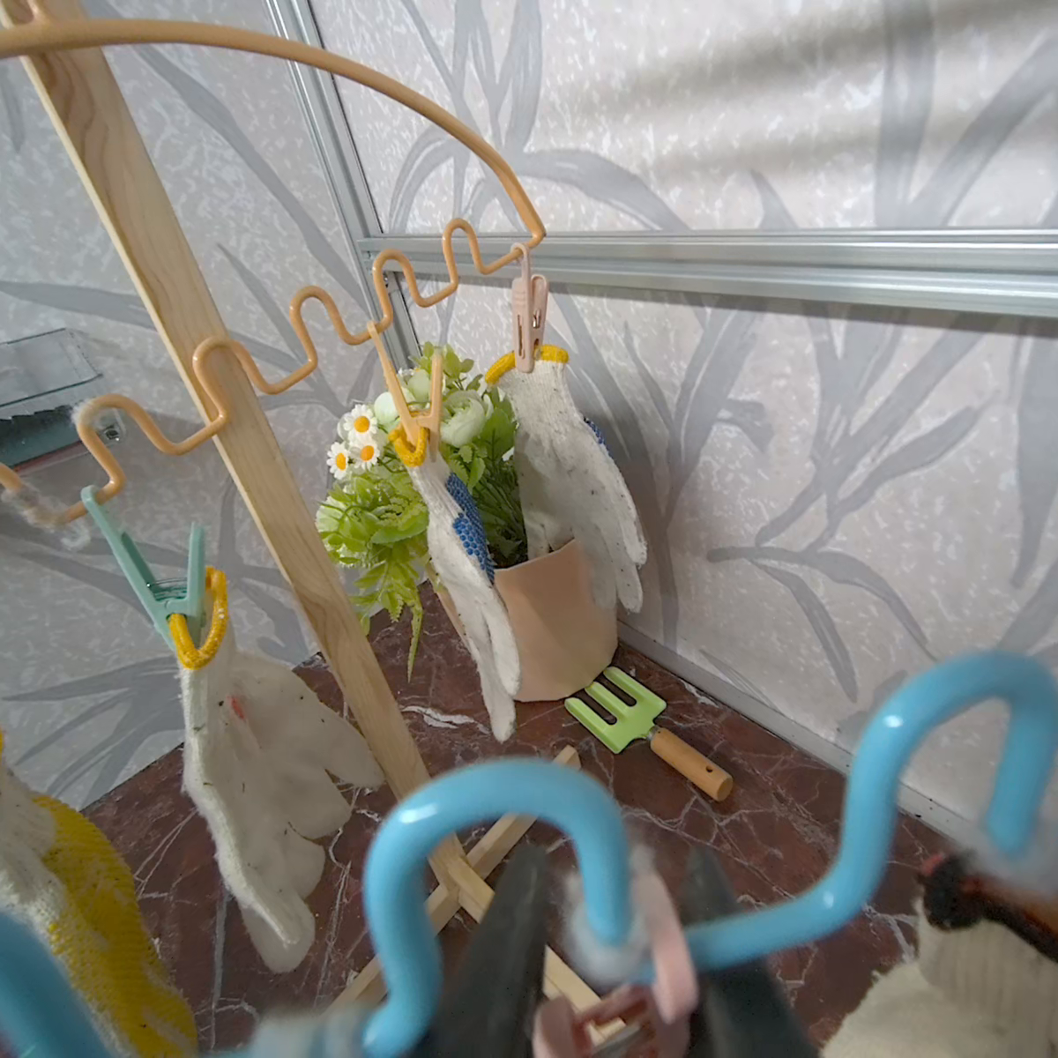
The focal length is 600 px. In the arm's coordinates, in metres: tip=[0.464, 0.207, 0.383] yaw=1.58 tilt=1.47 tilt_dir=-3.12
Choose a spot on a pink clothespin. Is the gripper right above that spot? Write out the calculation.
Pink clothespin: pixel (659, 1004)
Spot straight below the gripper: (611, 871)
Gap right in the picture: about 0.007 m
Gap up in the picture: about -0.022 m
Picture right, in the arm's axes = (cos(yaw), sin(yaw)) = (cos(1.58), sin(1.58)) = (-0.009, 1.000)
Picture up, in the arm's axes = (-sin(yaw), cos(yaw)) = (-1.000, -0.009)
Move = gap right * picture right + gap up * picture up = 0.007 * (-0.009, 1.000) + (-0.022) * (-1.000, -0.009) = (0.022, 0.007) m
Goal = tip + move = (0.464, 0.207) + (0.022, 0.007) = (0.486, 0.214) m
Length of the move = sqrt(0.022^2 + 0.007^2) = 0.023 m
Lined up (within 0.02 m)? 0.023 >= 0.02, so no
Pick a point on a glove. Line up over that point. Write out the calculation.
Glove: pixel (577, 504)
Spot straight below the gripper: (611, 871)
Gap right in the picture: about -0.050 m
Gap up in the picture: about 0.354 m
Picture right, in the arm's axes = (cos(yaw), sin(yaw)) = (cos(1.58), sin(1.58)) = (-0.009, 1.000)
Picture up, in the arm's axes = (-sin(yaw), cos(yaw)) = (-1.000, -0.009)
Move = gap right * picture right + gap up * picture up = -0.050 * (-0.009, 1.000) + 0.354 * (-1.000, -0.009) = (-0.354, -0.053) m
Goal = tip + move = (0.464, 0.207) + (-0.354, -0.053) = (0.110, 0.154) m
Length of the move = sqrt((-0.354)^2 + (-0.053)^2) = 0.358 m
Lined up before moving (within 0.02 m)? 0.358 >= 0.02, so no
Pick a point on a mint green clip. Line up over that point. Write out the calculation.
Mint green clip: pixel (166, 597)
Spot straight below the gripper: (611, 871)
Gap right in the picture: about -0.207 m
Gap up in the picture: about 0.153 m
Picture right, in the arm's axes = (cos(yaw), sin(yaw)) = (cos(1.58), sin(1.58)) = (-0.009, 1.000)
Picture up, in the arm's axes = (-sin(yaw), cos(yaw)) = (-1.000, -0.009)
Move = gap right * picture right + gap up * picture up = -0.207 * (-0.009, 1.000) + 0.153 * (-1.000, -0.009) = (-0.151, -0.208) m
Goal = tip + move = (0.464, 0.207) + (-0.151, -0.208) = (0.313, -0.001) m
Length of the move = sqrt((-0.151)^2 + (-0.208)^2) = 0.257 m
Lined up before moving (within 0.02 m)? 0.257 >= 0.02, so no
